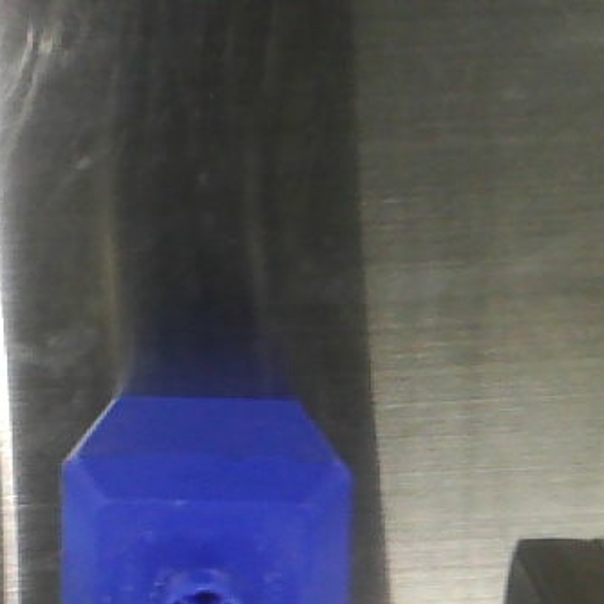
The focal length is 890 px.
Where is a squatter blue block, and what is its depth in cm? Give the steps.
Position in the image: (207, 505)
Edge pixels: (64, 562), (348, 567)
Span in the image = sqrt((348 - 64)**2 + (567 - 562)**2) = 284 px
Physical span ~ 4.6 cm
Depth = focal length * physical span / span in the image = 890 * 4.6 / 284 = 14.4 cm
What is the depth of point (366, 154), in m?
0.201
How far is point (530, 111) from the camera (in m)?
0.202
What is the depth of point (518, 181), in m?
0.204
